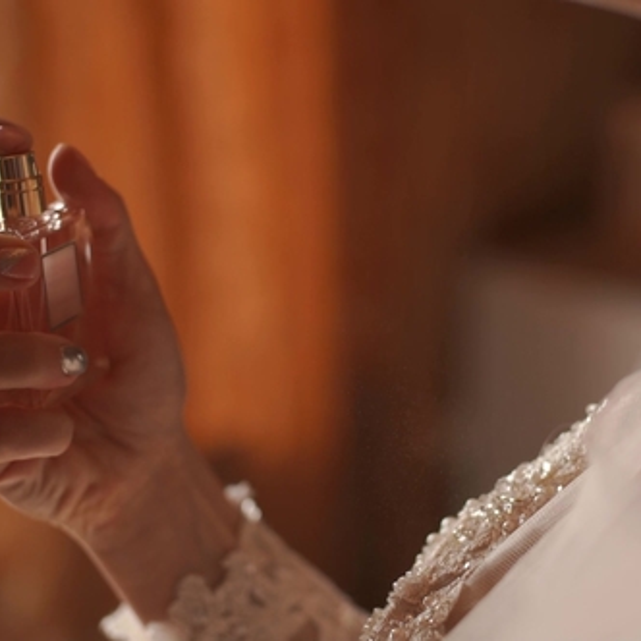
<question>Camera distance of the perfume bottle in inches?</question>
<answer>about 20.1 inches</answer>
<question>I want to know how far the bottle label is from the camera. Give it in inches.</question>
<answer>about 20.4 inches</answer>
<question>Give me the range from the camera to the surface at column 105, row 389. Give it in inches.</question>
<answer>about 21.8 inches</answer>
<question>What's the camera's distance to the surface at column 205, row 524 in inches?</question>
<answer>about 23.6 inches</answer>
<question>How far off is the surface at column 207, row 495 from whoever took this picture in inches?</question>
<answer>about 23.7 inches</answer>
